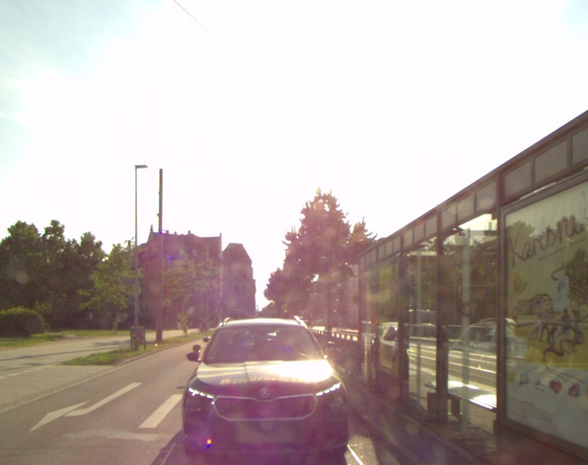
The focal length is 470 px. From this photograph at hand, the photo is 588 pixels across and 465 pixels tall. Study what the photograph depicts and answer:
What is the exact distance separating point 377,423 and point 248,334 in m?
2.29

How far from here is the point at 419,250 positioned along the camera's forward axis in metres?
6.23

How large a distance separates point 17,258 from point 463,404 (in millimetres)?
56310

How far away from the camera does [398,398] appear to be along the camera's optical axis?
6624 mm

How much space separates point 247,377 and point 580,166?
348 cm

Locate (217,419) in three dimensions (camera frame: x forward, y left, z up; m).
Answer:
(4.11, 0.72, -1.74)

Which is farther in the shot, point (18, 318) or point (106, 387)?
point (18, 318)

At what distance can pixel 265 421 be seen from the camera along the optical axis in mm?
4120

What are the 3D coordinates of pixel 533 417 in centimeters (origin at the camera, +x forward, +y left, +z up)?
(346, -176, -138)

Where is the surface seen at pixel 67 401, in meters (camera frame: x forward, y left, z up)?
(8.96, 4.75, -3.48)

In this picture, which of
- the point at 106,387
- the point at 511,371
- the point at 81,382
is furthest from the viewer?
the point at 81,382

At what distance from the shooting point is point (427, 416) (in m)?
5.95

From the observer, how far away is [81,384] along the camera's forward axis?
37.2 feet

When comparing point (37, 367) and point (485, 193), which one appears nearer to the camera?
point (485, 193)

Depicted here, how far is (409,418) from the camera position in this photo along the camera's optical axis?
6502 millimetres

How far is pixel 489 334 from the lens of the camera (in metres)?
28.3

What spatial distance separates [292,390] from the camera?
14.8 ft

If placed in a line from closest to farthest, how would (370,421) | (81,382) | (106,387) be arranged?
1. (370,421)
2. (106,387)
3. (81,382)

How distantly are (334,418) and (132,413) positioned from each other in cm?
482

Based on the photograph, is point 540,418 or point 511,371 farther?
point 511,371

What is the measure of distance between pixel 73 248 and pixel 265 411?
5797cm

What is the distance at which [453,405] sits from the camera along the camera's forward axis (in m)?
5.43

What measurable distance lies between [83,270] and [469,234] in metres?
58.5
